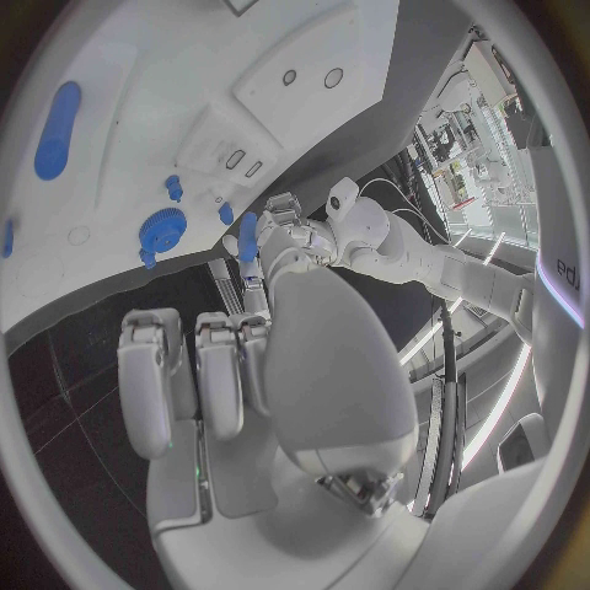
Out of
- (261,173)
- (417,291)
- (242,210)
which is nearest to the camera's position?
(261,173)

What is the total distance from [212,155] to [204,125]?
32 mm

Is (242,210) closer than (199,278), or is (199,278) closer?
(242,210)

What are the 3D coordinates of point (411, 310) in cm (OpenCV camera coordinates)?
(92.8, 8.7, 106.8)

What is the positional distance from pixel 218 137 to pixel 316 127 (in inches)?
5.21

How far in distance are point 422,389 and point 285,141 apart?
383.4 centimetres

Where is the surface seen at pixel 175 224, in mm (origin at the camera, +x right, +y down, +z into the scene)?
(-138, -70, 164)

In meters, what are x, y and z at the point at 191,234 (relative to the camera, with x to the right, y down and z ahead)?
(-0.161, -0.081, 0.235)

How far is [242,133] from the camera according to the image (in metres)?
0.124

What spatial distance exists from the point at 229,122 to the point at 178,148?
47mm

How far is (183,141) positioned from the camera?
0.323 feet

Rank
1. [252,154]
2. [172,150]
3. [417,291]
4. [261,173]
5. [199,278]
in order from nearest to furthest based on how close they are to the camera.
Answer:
[172,150] → [252,154] → [261,173] → [199,278] → [417,291]

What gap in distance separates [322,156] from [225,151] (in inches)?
8.29

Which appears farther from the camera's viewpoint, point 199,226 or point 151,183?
point 199,226

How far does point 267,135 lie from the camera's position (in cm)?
15.0

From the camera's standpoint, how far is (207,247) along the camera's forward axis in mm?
328

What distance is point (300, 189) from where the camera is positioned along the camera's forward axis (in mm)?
364

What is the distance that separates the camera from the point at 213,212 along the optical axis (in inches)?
8.95

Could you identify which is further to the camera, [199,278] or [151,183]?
[199,278]

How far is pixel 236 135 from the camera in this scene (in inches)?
4.82

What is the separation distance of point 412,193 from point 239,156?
752 mm

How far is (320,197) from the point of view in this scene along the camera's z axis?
1.679ft

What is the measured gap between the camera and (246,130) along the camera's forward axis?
0.411ft
